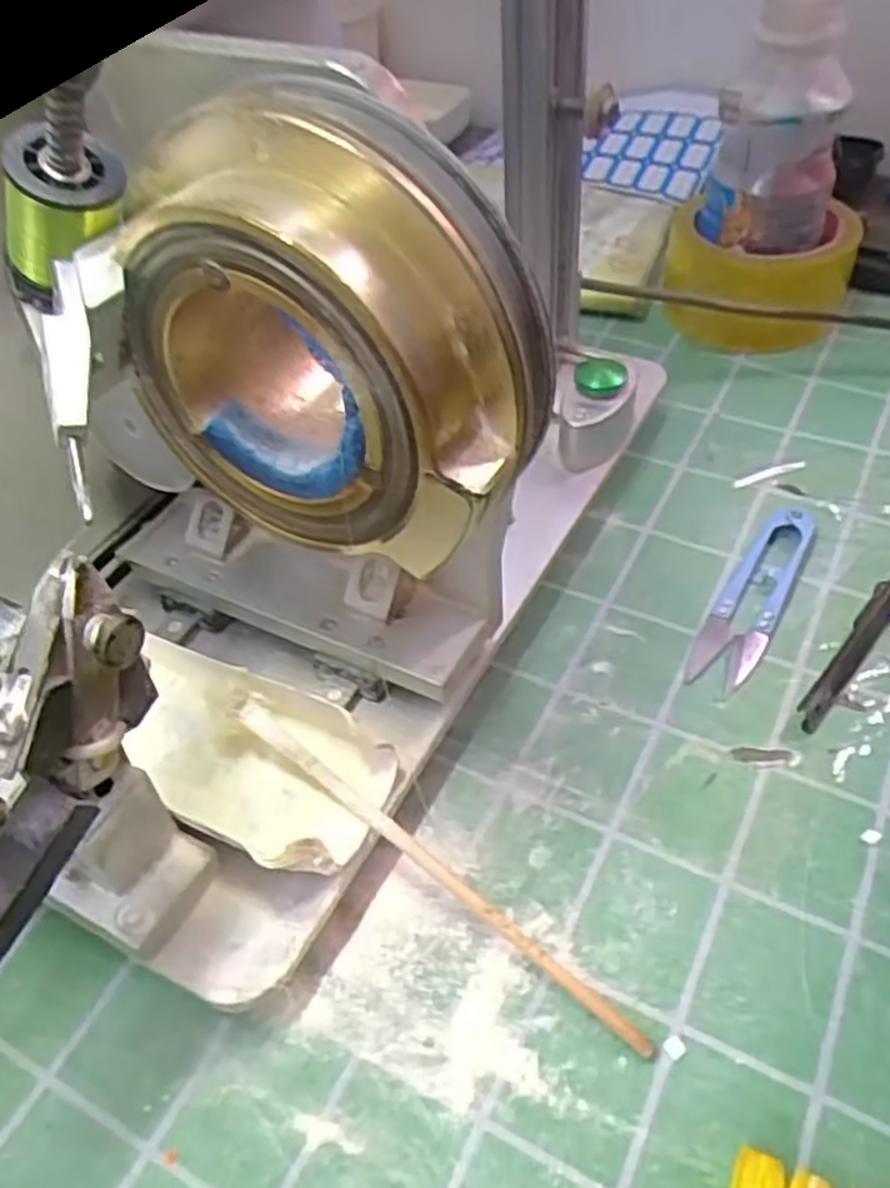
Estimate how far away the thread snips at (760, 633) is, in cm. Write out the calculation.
Edges: (809, 513), (724, 694)
True size ≈ 8.0 cm
Size in pixels = √((809 - 724)² + (694 - 513)²) = 200 px
Focal length ≈ 900 px
Distance = focal length × true size / size in pixels = 900 × 8.0 / 200 = 36.0 cm
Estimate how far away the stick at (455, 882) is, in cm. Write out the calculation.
Edges: (242, 706), (654, 1051)
True size ≈ 16.4 cm
Size in pixels = √((654 - 242)² + (1051 - 706)²) = 537 px
Distance = focal length × true size / size in pixels = 900 × 16.4 / 537 = 27.5 cm
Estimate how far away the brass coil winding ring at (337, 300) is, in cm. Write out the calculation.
Edges: (343, 84), (343, 553)
True size ≈ 11.8 cm
Size in pixels = 553 - 84 = 469 px
Distance = focal length × true size / size in pixels = 900 × 11.8 / 469 = 22.6 cm
